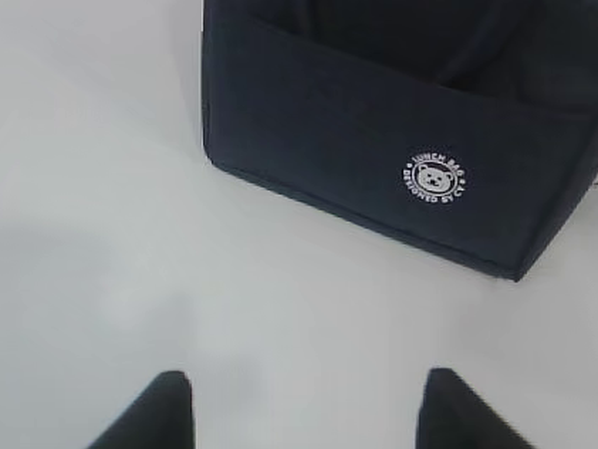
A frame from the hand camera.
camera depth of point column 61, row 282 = 40.0 centimetres.
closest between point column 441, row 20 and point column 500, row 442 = Point column 500, row 442.
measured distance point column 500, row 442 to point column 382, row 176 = 30.9 centimetres.
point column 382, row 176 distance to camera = 39.6 centimetres.
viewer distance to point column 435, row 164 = 37.4 centimetres.
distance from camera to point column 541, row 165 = 35.5 centimetres.
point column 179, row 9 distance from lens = 56.2 centimetres.
